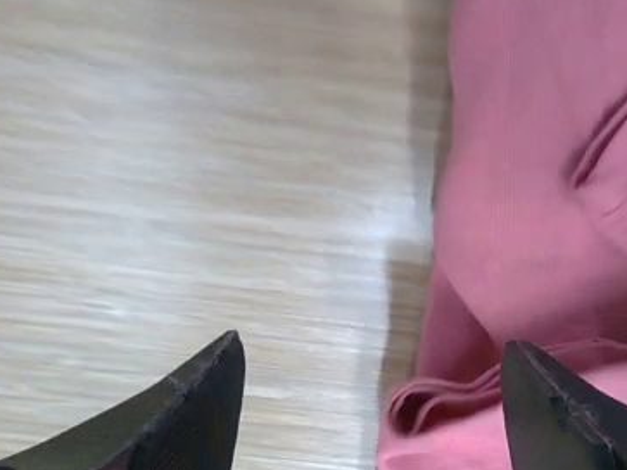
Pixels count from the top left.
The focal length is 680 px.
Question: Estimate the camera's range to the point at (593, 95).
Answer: 19.1 cm

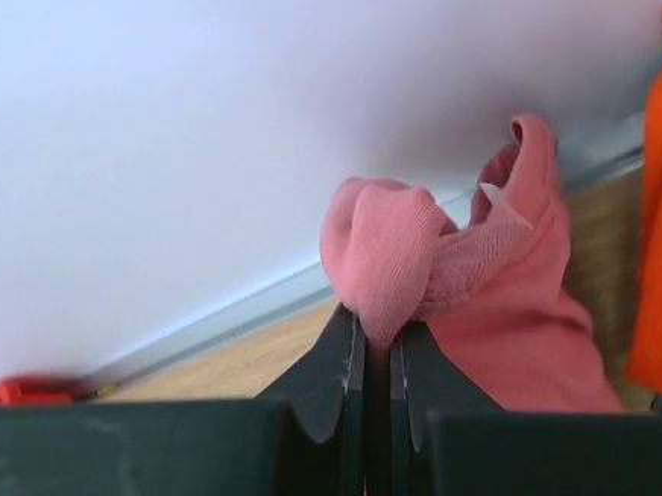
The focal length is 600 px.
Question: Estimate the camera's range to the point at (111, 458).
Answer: 3.4 cm

